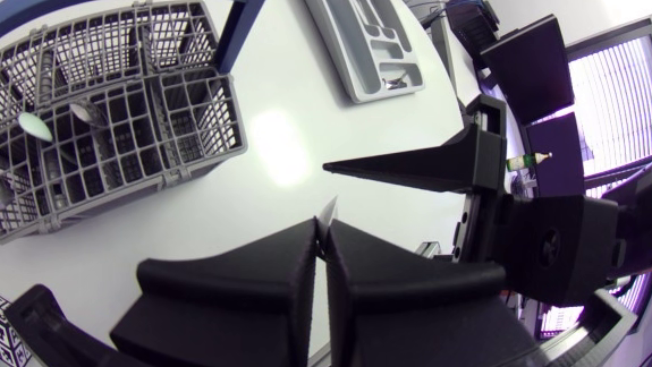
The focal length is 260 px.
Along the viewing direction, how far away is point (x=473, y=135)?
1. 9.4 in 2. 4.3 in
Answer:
2
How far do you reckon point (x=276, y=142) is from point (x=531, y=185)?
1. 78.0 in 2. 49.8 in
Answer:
1
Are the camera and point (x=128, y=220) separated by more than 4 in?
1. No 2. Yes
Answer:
2
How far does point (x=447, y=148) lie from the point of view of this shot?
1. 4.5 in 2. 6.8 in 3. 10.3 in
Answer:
1
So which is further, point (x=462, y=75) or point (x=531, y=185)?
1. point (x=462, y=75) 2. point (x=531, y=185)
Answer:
2
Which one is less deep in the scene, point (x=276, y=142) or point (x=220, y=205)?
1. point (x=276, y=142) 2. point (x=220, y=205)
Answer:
2
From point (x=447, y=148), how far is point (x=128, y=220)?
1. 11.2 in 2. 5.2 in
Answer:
1
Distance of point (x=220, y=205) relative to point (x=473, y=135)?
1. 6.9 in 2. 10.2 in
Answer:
2
